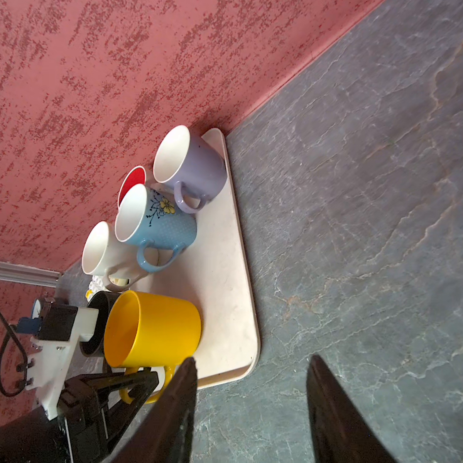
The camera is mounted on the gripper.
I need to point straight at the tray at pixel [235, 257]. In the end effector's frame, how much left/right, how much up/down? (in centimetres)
left by 1.4 cm, down by 11.4 cm
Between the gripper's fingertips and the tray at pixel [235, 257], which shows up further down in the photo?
the gripper's fingertips
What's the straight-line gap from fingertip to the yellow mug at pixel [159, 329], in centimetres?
24.1 cm
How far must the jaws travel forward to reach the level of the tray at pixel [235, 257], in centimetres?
24.4 cm
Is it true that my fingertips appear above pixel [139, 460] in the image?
yes
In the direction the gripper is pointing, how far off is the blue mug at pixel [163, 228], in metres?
0.269 m
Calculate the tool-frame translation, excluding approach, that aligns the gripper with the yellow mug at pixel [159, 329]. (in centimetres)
left by 10.0 cm, down by 15.1 cm
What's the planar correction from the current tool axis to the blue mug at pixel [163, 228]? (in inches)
left by 4.6 in, down by 3.3 in
